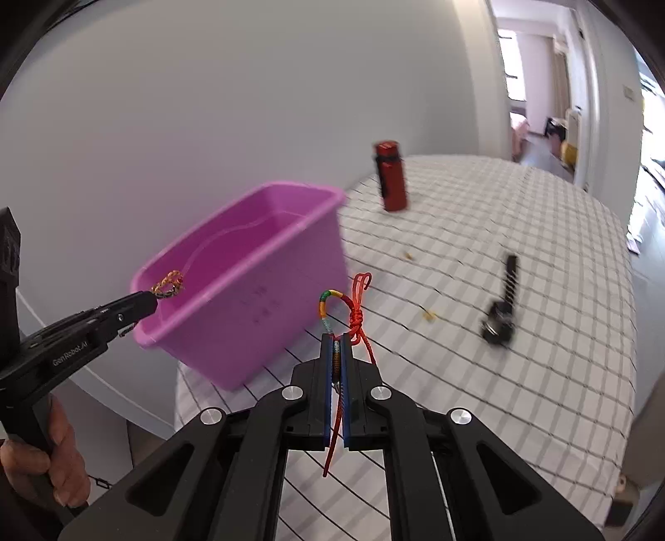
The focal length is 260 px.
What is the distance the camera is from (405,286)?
454 mm

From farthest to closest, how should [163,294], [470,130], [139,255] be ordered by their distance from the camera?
[470,130] → [139,255] → [163,294]

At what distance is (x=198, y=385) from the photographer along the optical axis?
0.40m

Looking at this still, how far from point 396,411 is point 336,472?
26.9 centimetres

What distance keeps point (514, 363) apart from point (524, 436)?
0.11m

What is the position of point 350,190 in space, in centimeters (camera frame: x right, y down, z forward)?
(5.8, -31.5, 81.7)

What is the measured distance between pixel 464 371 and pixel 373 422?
0.30 metres

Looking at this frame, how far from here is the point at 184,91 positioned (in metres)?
0.35

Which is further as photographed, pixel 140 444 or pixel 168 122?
pixel 140 444

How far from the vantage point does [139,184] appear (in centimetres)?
38.2

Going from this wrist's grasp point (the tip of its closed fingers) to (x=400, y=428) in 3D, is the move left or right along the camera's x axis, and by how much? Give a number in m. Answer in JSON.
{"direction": "right", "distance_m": 0.018}

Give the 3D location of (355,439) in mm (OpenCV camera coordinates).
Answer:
(7, 46, 66)

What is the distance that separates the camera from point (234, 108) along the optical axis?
1.496 ft

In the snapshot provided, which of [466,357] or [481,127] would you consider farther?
[481,127]

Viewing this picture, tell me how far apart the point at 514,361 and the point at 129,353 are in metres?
0.81

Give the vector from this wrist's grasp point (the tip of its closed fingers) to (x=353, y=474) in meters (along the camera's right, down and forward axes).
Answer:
(0.023, 0.195, 0.120)

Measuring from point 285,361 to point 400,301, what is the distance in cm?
21.8

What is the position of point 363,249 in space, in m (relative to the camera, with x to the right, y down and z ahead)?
(0.067, -0.076, 0.561)

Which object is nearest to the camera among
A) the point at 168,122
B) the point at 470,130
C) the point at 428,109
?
the point at 168,122

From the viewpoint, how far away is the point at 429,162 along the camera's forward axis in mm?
874

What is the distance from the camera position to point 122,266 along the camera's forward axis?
0.41 m

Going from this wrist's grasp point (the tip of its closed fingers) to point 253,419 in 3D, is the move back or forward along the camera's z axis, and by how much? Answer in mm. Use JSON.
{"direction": "back", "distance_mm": 64}

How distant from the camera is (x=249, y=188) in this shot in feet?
1.90

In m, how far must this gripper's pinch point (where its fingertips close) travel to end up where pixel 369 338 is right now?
0.27

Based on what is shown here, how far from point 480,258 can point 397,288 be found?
0.19 meters

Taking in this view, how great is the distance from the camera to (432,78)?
910 mm
